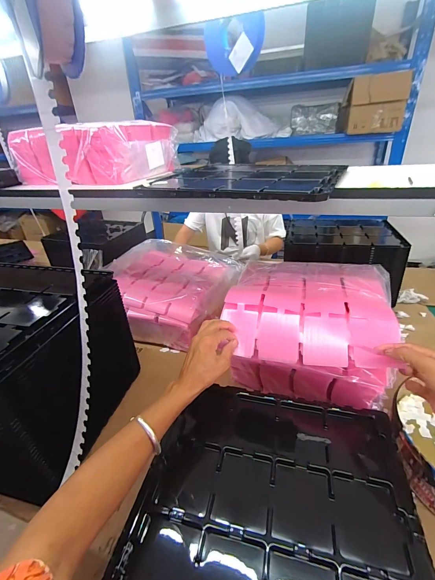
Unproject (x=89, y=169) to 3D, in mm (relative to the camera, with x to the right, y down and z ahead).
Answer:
(-308, -289, 663)

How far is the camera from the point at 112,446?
0.347 m

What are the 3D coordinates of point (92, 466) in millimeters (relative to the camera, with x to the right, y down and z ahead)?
(-148, 209, 326)

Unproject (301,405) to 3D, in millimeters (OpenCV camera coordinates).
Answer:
(155, 213, 507)

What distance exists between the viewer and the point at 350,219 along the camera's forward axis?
1.126 metres

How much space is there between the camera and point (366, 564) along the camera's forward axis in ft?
1.061

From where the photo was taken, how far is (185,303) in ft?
2.421

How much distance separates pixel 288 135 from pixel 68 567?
2.363 meters

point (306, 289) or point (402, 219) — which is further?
point (402, 219)

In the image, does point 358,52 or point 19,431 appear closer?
point 19,431

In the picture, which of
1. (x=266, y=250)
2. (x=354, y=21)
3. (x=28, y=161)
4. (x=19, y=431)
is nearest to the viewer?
(x=19, y=431)

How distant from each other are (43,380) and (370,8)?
7.387ft

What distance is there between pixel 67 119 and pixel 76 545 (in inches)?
110.22

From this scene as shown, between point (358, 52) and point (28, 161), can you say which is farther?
point (358, 52)

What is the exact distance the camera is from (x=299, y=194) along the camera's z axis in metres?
0.414

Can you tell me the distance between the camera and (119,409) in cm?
67.1

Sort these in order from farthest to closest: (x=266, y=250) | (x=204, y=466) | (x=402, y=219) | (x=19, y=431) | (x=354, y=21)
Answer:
(x=402, y=219) > (x=354, y=21) > (x=266, y=250) > (x=204, y=466) > (x=19, y=431)

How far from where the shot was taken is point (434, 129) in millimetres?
2119

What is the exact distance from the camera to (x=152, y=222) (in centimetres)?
275.2

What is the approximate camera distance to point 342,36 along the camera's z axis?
161.4cm

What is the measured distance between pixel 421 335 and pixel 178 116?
2.256m

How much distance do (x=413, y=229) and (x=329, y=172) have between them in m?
2.334

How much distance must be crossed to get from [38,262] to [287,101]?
1913 mm
